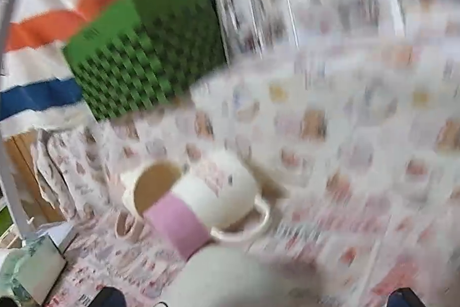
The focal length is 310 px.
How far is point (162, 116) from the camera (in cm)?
36.5
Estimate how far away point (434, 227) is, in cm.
24.4
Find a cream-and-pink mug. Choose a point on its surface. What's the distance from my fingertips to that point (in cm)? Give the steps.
Where the fingertips would meet: at (260, 284), depth: about 12.9 cm
Cream-and-pink mug: at (219, 190), depth: about 29.8 cm
Ahead = object depth - fingertip depth = 29.8 - 12.9 = 16.9 cm
Right of the fingertips: about -3.9 cm
Down from the fingertips: about -4.5 cm
Total distance = sqrt(ahead^2 + right^2 + down^2) = sqrt(16.9^2 + (-3.9)^2 + (-4.5)^2) = 17.9 cm
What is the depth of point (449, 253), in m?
0.216
